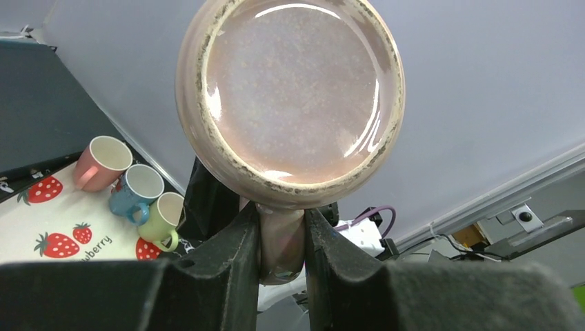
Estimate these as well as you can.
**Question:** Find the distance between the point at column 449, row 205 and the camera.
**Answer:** Close to 746mm.

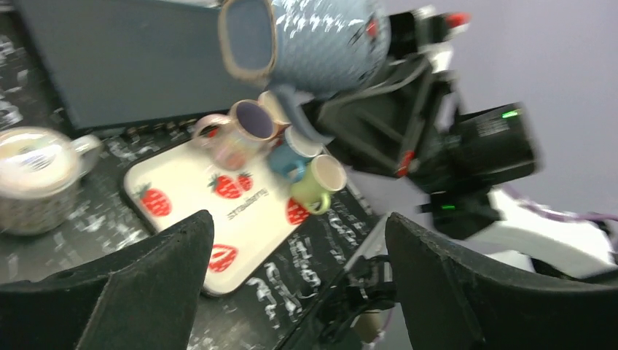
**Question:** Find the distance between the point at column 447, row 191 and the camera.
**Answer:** Close to 329mm.

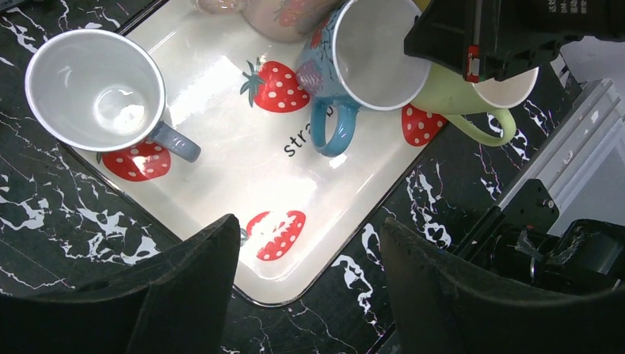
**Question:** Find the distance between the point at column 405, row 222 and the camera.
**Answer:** Close to 375mm.

